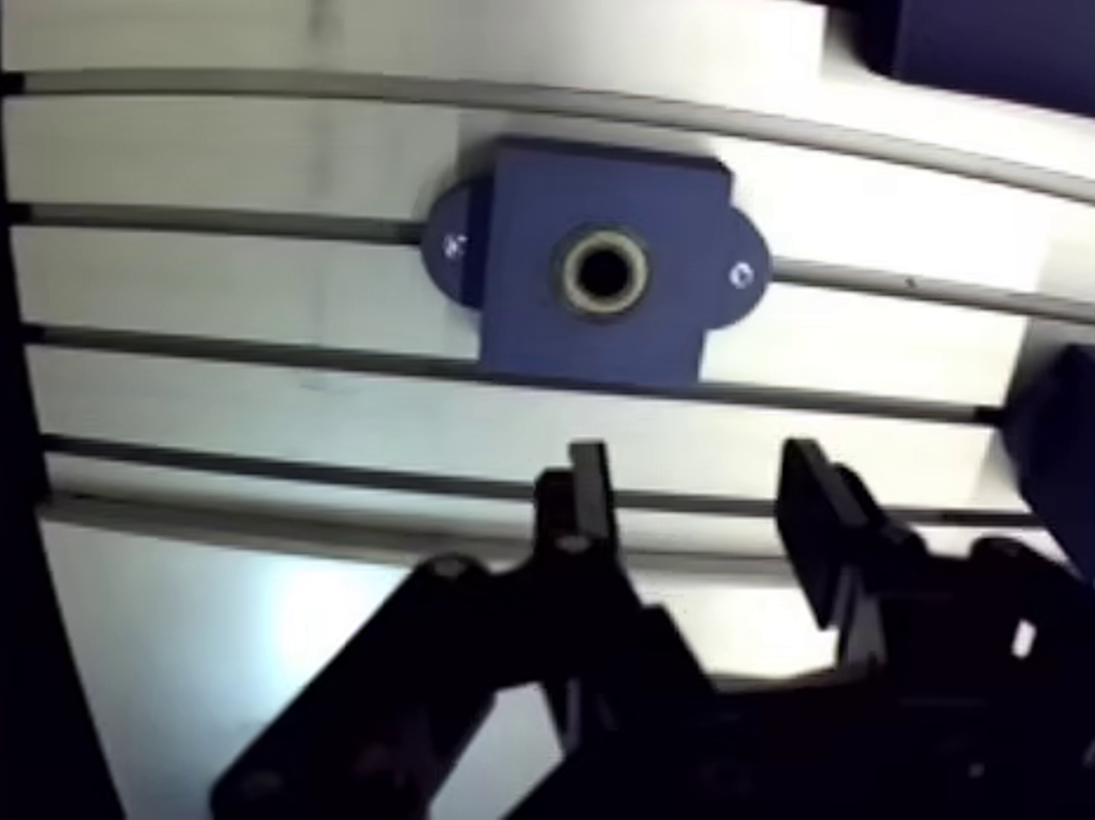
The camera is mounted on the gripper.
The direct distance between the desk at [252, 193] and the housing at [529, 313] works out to 10.5 cm.
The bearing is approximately 2.8 cm in width.
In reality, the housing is 7.9 cm wide.
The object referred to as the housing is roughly 11.8 cm long.
